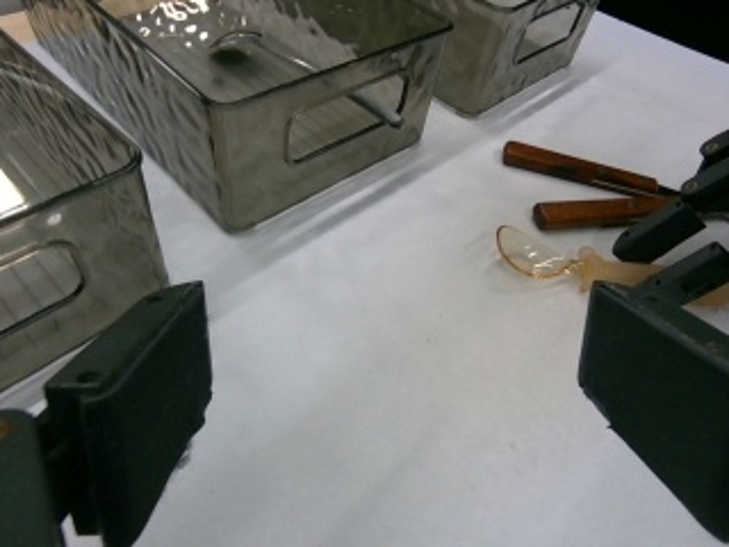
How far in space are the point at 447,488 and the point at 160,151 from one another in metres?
0.222

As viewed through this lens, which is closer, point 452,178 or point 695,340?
point 695,340

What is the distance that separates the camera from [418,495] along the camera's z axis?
0.600 feet

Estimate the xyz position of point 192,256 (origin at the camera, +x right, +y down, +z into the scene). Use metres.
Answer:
(-0.085, -0.008, 0.242)

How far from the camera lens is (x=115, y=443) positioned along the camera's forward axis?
0.063 m

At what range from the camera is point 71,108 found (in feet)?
0.639

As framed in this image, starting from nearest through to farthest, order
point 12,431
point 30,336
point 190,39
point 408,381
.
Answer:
point 12,431
point 30,336
point 408,381
point 190,39

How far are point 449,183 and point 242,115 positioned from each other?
14.3cm

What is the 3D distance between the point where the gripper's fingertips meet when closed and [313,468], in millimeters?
102

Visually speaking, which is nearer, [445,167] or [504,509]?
[504,509]

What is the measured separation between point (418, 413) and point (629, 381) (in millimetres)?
127

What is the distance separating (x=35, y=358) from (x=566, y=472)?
21.2 centimetres

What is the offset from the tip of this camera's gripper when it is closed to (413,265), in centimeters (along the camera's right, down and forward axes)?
(1.7, -1.1, 14.3)

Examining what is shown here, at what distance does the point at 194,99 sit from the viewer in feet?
0.668

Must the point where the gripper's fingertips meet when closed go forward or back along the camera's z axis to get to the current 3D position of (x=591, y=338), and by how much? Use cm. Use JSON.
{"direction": "back", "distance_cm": 1.9}

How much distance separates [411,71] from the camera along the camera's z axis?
0.266 metres

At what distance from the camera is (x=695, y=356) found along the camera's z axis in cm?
7.2

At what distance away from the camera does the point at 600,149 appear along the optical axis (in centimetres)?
34.8

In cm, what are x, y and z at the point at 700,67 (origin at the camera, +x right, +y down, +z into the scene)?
(31.1, -19.1, 45.7)

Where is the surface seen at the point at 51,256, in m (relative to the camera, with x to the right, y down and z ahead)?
(-0.147, -0.008, 0.227)

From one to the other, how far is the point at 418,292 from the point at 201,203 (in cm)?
12.3

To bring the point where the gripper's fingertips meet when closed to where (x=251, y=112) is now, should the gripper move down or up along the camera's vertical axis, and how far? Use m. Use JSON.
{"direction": "up", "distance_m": 0.074}

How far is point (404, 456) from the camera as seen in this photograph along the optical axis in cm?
19.1

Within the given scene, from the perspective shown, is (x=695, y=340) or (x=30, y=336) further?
(x=30, y=336)

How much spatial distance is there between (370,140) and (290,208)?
0.061 metres

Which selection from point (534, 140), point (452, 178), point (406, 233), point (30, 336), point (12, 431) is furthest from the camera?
point (534, 140)

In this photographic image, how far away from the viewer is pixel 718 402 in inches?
2.70
